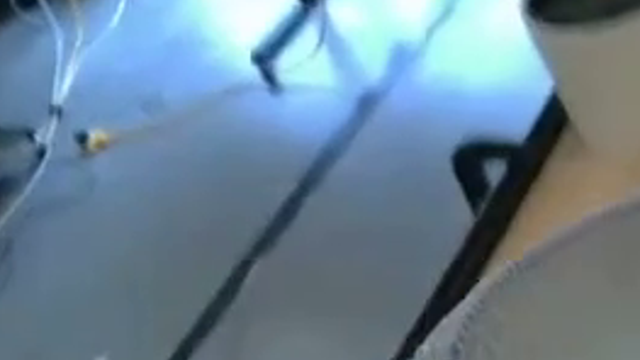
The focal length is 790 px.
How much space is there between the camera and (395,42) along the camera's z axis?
8.589ft

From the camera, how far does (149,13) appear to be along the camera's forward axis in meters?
3.580

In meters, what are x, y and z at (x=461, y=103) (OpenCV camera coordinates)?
(0.396, -0.210, 2.235)

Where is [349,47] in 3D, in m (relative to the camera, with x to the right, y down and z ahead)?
(0.100, -0.437, 2.712)

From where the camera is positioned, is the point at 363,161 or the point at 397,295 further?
the point at 363,161

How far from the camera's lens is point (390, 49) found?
8.512 feet

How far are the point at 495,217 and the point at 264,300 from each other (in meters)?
1.361

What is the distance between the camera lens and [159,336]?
6.642 ft

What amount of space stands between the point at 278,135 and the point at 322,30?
56.8 cm

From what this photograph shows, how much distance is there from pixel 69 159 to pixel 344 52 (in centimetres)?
109.2

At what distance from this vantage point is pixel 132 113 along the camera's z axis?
2.971 m

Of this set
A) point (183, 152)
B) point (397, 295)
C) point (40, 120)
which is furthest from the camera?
point (40, 120)

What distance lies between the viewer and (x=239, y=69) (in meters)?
2.856

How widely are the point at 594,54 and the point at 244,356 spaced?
1413 millimetres

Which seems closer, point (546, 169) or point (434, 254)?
point (546, 169)

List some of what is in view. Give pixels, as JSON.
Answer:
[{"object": "grey towel", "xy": [427, 358]}]

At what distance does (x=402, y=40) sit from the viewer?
259.7 centimetres

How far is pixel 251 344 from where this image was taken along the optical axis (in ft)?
6.151
